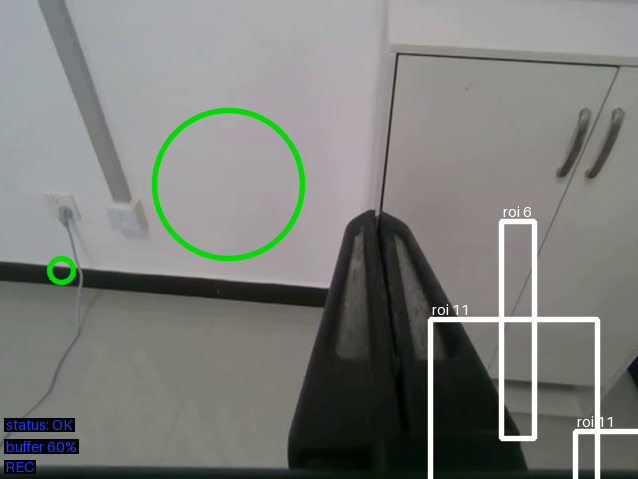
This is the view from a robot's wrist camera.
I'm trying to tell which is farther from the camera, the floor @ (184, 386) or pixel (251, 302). Pixel (251, 302), by depth.
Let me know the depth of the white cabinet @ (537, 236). 607mm, roughly.
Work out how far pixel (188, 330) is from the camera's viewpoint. The camera is 1105mm from pixel (188, 330).
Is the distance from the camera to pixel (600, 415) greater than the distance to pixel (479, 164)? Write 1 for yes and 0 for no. 1
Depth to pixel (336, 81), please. Looks like 774mm.
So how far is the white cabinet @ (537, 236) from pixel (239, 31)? Somewhere around 583mm.
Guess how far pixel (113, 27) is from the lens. That's 764mm.
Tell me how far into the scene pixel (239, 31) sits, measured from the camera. I'd estimate 741mm.
